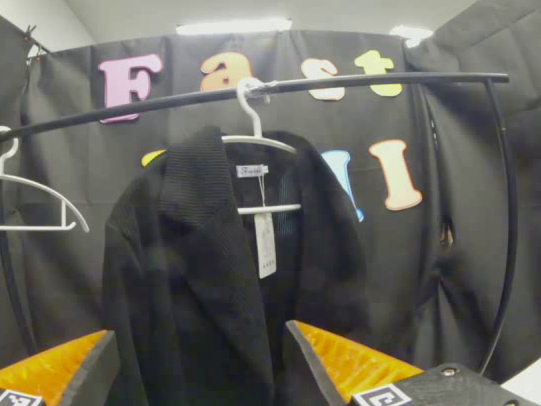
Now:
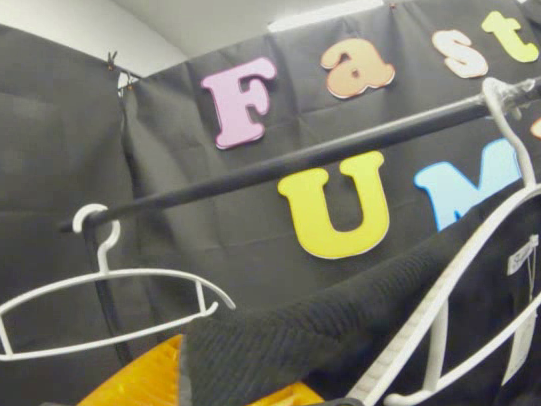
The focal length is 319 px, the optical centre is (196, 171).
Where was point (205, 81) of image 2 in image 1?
[102, 65]
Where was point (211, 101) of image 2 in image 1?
[103, 82]
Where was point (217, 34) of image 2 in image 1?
[126, 28]
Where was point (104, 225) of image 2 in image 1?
[8, 141]
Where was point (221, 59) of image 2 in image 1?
[121, 49]
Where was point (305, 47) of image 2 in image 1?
[193, 52]
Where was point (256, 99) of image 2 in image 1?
[140, 87]
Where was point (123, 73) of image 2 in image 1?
[35, 45]
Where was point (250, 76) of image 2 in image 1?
[140, 67]
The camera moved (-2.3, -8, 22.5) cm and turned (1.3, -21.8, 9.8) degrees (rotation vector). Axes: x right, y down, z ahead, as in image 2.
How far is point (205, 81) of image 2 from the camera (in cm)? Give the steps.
Match in image 1: (102, 65)
Lens distortion: too large to triangulate
Depth by eye ≈ 118.4 cm
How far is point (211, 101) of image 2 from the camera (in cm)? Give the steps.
Match in image 1: (103, 82)
Lens distortion: too large to triangulate
Depth by eye ≈ 115.0 cm
